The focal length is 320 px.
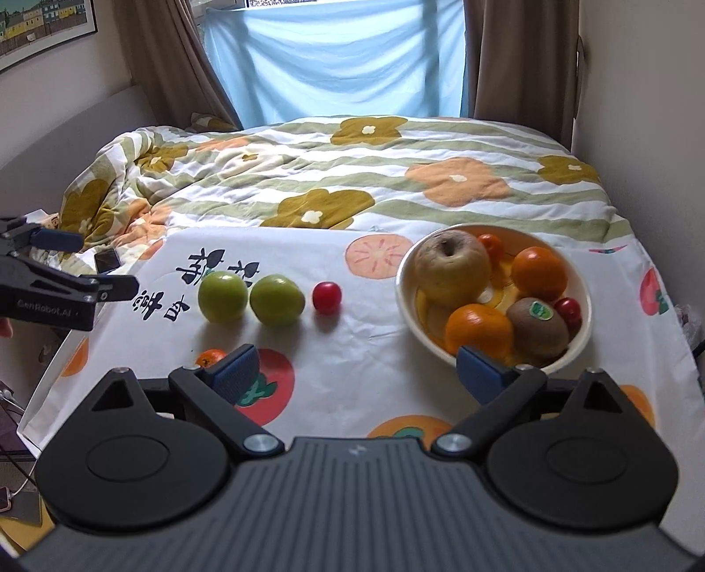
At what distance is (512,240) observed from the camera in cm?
35.3

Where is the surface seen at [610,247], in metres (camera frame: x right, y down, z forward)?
(0.586, -0.051, 0.587)

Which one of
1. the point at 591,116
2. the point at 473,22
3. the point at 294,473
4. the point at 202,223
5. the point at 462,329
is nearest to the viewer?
the point at 294,473

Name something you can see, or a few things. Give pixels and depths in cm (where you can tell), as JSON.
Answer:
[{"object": "flowered quilt", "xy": [353, 176], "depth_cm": 90.7}, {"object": "kiwi", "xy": [536, 330], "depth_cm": 24.6}, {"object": "red tomato", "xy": [327, 297], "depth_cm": 32.5}, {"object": "big yellowish apple", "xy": [450, 271], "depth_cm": 27.8}, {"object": "small orange", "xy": [210, 357]}, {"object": "printed cloth", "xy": [353, 365], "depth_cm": 28.8}]

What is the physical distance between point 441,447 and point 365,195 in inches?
32.00

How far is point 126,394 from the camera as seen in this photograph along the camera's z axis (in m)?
0.07

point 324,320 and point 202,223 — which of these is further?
point 202,223

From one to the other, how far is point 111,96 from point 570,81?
2132mm

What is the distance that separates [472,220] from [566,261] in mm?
450

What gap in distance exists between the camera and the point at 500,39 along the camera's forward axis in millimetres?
1028

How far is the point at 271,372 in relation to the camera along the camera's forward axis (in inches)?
11.38

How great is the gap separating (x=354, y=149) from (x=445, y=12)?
892mm

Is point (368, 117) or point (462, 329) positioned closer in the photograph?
point (462, 329)

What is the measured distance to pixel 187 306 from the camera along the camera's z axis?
359 millimetres

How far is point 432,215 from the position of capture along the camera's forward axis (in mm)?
756

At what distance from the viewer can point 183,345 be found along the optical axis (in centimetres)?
31.7

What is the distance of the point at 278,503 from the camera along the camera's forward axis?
0.04m

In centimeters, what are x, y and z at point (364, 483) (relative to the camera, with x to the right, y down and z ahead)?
(0.1, 3.6, 4.7)
